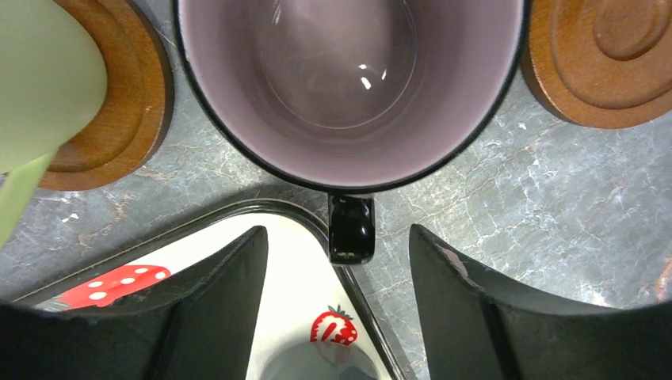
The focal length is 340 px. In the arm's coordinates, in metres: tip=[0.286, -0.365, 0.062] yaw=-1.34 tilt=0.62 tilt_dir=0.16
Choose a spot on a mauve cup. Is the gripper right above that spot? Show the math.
Mauve cup: at (351, 87)
Where the gripper would land: (336, 234)
Gap right in the image ≈ 0.010 m
Gap up in the image ≈ 0.062 m
Image right, in the arm's axes = (cos(yaw), sin(yaw)) = (cos(-1.34), sin(-1.34)) = (0.229, -0.973)
Image up, in the arm's axes = (-sin(yaw), cos(yaw)) = (0.973, 0.229)
Move = gap right * image right + gap up * image up = 0.010 * (0.229, -0.973) + 0.062 * (0.973, 0.229) = (0.063, 0.004) m
New position = tip + move = (0.286, -0.365) + (0.063, 0.004) = (0.349, -0.361) m
Distance to move = sqrt(0.063^2 + 0.004^2) = 0.063 m
Lined up (within 0.02 m)? 0.063 >= 0.02, so no
